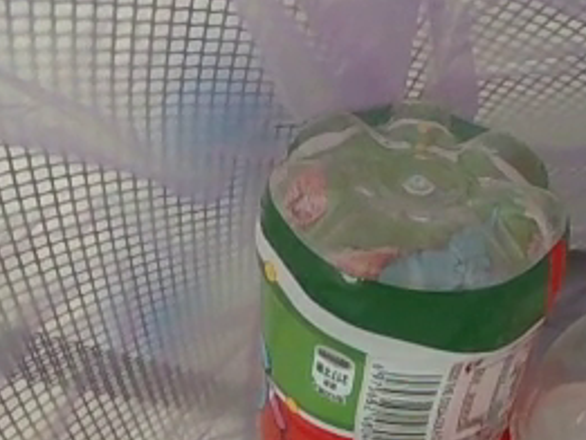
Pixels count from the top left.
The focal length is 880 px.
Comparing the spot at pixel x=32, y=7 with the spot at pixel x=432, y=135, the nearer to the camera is the spot at pixel x=32, y=7.
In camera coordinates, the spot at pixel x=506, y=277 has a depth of 144 millimeters.
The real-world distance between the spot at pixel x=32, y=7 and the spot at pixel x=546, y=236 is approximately 91 millimeters.
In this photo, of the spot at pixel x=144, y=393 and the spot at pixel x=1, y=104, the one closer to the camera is the spot at pixel x=1, y=104.
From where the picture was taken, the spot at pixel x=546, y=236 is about 150 millimeters away.
